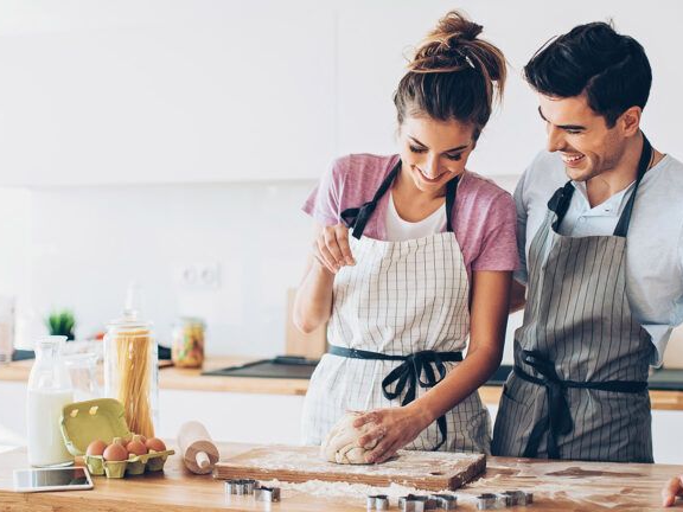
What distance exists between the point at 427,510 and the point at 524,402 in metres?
0.61

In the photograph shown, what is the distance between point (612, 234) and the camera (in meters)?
2.01

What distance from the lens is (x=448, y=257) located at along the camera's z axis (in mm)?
2027

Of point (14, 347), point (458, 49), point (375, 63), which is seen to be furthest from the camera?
point (14, 347)

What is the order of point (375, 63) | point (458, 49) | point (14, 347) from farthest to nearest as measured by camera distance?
1. point (14, 347)
2. point (375, 63)
3. point (458, 49)

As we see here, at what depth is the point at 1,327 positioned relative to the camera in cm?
367

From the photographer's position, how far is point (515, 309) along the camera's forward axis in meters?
2.31

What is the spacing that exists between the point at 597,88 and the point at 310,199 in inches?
25.7

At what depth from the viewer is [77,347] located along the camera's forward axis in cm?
366

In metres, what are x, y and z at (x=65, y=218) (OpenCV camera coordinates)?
(-1.07, -0.15, 4.14)

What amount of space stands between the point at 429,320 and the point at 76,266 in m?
2.39

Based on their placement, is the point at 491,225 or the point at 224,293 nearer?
the point at 491,225

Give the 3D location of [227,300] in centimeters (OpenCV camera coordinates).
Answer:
(-42, 16, 389)

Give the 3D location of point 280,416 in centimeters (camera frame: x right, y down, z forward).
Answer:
(-18, 48, 317)

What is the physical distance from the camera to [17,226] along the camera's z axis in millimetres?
4224

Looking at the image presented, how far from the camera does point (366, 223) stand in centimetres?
212

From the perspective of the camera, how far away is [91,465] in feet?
5.91

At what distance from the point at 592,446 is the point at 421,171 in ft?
2.01

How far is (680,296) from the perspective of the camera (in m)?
1.94

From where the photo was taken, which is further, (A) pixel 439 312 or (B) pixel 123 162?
(B) pixel 123 162

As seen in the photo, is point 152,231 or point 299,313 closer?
point 299,313

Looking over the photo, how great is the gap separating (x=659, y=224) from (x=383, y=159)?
571 millimetres

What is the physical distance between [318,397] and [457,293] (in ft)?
1.15
